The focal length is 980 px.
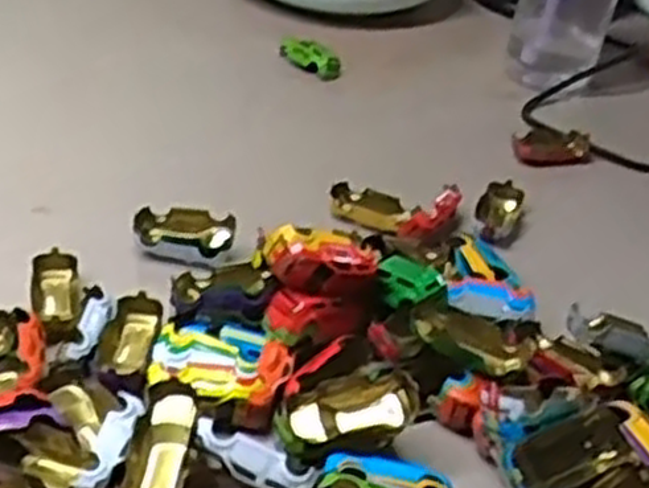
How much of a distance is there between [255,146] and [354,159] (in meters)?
0.07

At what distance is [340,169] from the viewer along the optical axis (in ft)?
2.37

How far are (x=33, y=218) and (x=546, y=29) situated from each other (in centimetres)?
50.6

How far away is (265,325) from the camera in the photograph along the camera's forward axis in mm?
544

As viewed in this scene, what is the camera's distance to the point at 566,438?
0.49 m

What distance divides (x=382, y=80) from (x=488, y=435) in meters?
0.43

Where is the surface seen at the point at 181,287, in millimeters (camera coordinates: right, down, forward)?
(-84, 26, 574)

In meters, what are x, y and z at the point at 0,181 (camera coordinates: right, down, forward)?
(-0.222, -0.043, 0.658)

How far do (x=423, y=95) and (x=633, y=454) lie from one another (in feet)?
1.43

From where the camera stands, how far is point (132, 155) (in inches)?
27.45

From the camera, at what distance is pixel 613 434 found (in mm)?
491

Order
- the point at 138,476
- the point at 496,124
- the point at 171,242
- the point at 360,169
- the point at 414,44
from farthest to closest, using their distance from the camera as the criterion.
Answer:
the point at 414,44, the point at 496,124, the point at 360,169, the point at 171,242, the point at 138,476

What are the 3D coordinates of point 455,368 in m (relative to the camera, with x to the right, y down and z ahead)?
(0.071, 0.068, 0.545)

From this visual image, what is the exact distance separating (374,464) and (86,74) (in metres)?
0.44

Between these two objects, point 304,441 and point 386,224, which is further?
point 386,224

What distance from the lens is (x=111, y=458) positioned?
450mm

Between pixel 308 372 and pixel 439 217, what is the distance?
0.621 feet

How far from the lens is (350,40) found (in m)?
0.89

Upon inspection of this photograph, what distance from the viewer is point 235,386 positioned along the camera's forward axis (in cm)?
50.2

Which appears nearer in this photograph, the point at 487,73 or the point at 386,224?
the point at 386,224

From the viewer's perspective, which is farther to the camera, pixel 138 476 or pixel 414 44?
pixel 414 44

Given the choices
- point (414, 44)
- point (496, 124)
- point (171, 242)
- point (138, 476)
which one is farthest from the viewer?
point (414, 44)

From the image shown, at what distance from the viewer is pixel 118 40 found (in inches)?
32.97
